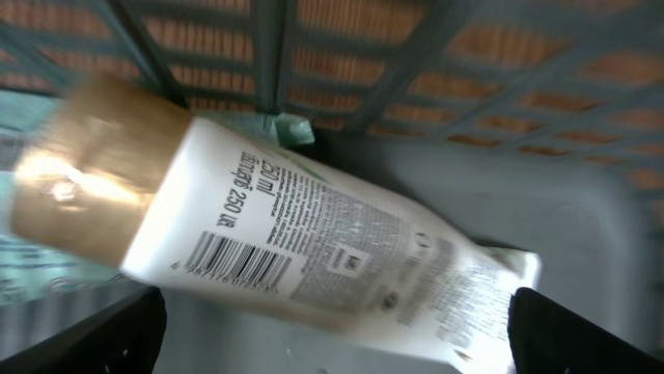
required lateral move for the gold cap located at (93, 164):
Left.
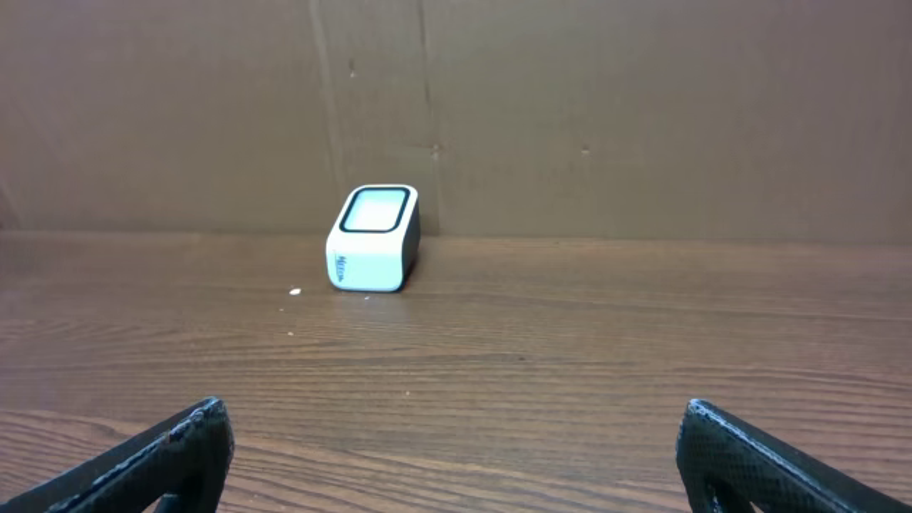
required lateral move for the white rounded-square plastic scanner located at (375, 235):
Left.
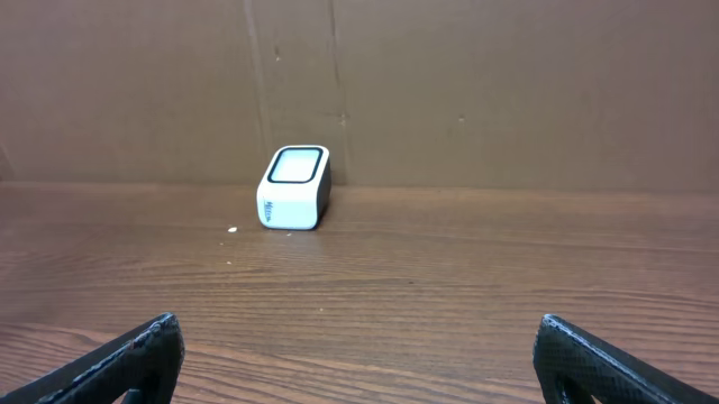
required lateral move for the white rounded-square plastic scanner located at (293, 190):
Left.
